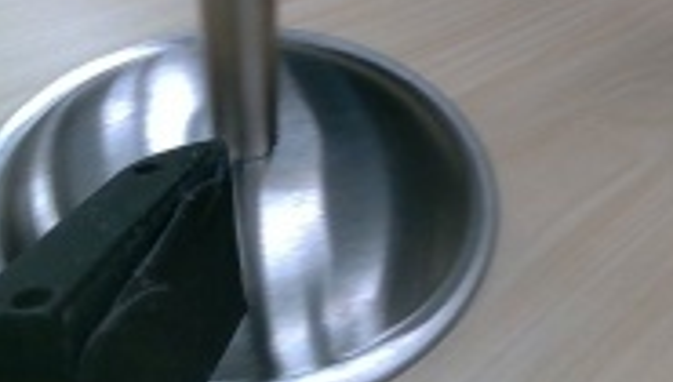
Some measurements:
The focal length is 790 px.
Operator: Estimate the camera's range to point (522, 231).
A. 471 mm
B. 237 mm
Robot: B
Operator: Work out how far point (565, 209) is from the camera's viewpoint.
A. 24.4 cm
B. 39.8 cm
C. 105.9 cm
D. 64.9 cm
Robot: A
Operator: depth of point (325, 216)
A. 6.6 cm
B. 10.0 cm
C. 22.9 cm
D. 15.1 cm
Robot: C
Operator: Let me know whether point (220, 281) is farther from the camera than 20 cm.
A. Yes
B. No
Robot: B
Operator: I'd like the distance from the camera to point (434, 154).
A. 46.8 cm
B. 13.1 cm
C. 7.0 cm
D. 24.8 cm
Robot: D
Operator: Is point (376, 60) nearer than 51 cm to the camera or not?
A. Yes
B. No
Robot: A
